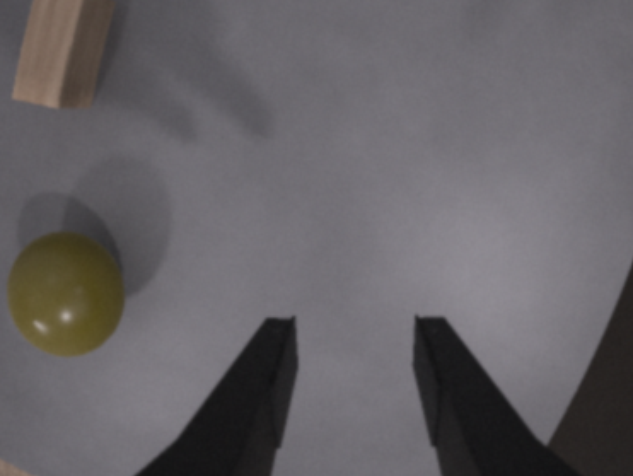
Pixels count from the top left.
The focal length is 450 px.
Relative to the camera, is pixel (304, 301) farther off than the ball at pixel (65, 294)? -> yes
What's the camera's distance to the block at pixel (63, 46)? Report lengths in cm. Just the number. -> 19.2
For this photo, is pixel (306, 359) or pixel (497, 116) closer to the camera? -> pixel (497, 116)
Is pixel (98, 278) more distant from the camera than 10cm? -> yes
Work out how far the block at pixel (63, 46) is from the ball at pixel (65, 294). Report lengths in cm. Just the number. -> 12.3
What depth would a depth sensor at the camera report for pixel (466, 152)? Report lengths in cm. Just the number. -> 23.3
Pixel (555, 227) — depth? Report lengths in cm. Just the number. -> 24.2
